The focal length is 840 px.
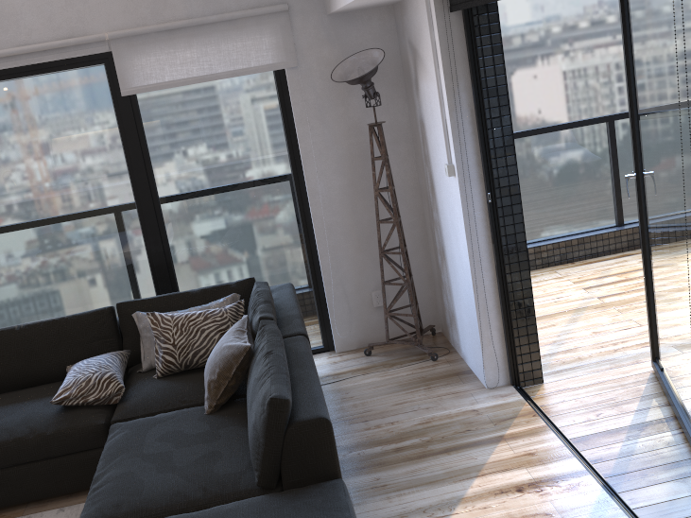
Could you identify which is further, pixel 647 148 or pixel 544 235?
pixel 544 235

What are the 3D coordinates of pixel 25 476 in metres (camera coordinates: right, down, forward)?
(-1.49, 1.02, 3.95)

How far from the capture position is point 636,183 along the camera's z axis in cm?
412

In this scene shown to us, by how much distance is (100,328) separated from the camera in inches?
181

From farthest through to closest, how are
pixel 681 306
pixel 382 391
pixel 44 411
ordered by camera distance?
1. pixel 382 391
2. pixel 44 411
3. pixel 681 306

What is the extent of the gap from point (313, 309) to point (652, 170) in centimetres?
236

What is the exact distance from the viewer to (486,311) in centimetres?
433

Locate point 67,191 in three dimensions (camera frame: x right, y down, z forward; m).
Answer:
(-1.65, -0.40, 4.96)

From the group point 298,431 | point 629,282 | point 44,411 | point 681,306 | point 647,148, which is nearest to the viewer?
point 298,431

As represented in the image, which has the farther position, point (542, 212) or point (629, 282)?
point (542, 212)

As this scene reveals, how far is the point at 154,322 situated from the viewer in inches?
172

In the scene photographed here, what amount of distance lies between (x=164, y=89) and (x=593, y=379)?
2912 mm

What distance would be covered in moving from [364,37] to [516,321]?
1889 mm

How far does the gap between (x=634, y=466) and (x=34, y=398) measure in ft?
9.60

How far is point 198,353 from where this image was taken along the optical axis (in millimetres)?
4261

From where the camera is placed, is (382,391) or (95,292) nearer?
(382,391)

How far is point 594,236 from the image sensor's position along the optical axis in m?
6.46

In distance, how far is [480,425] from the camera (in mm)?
4039

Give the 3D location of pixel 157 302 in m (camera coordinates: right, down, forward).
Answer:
(-1.04, 0.24, 4.63)

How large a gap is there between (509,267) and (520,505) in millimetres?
1346

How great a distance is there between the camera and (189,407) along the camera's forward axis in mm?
3996

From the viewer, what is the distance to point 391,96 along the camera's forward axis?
5008mm

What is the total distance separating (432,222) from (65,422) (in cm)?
232
